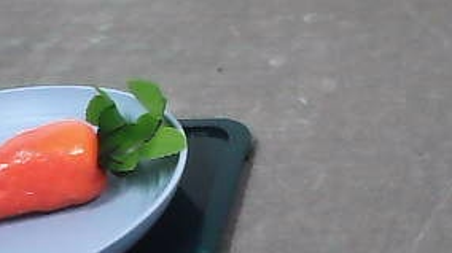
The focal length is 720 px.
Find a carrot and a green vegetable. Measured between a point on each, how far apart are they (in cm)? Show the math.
Carrot: pixel (50, 167), depth ≈ 33.2 cm
Green vegetable: pixel (128, 144), depth ≈ 35.3 cm
Gap in the image plane ≈ 3.3 cm
Depth gap = 35.3 - 33.2 = 2.1 cm
Straight-line distance = √(gap in the image plane² + depth gap²) = √(3.3² + 2.1²) = 3.9 cm
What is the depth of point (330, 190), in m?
0.367
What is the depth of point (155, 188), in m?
0.352
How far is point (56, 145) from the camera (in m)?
0.333
